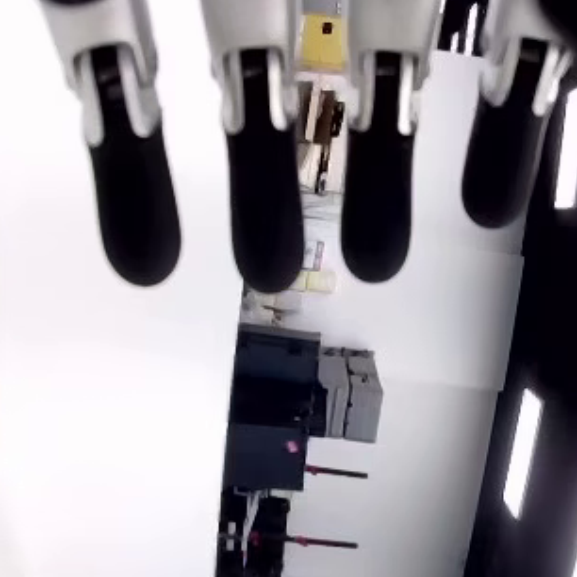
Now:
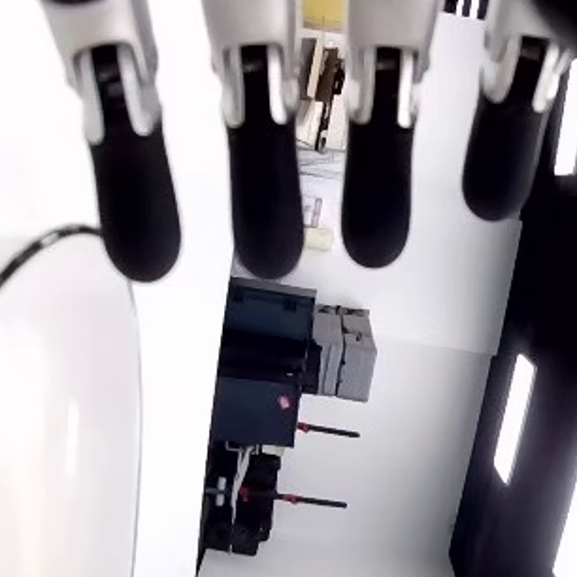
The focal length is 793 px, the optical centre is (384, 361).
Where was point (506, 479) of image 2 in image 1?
[516, 514]
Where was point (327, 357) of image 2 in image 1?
[333, 399]
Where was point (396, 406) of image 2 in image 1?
[404, 445]
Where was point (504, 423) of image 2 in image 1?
[512, 458]
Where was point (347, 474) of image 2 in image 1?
[357, 514]
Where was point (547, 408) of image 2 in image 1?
[556, 442]
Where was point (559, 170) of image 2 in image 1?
[558, 203]
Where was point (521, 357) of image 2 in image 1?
[527, 392]
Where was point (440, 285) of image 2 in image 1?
[443, 323]
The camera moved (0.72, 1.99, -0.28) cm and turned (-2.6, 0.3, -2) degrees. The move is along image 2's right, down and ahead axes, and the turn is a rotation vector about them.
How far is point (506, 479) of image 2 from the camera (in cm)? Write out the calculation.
Same point in image 1: (516, 514)
Lens distortion: small
Corrected for the turn = (516, 514) rotated by (2.6, -0.3, 2) degrees = (506, 481)
Disparity in y = 481 - 479 = 2 px, too small to triangulate
Depth by eye ≈ 468.3 cm
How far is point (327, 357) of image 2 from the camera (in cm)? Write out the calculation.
Same point in image 1: (333, 399)
Lens distortion: small
Corrected for the turn = (333, 399) rotated by (2.6, -0.3, 2) degrees = (328, 361)
Disparity in y = 361 - 357 = 4 px, too small to triangulate
Depth by eye ≈ 400.9 cm
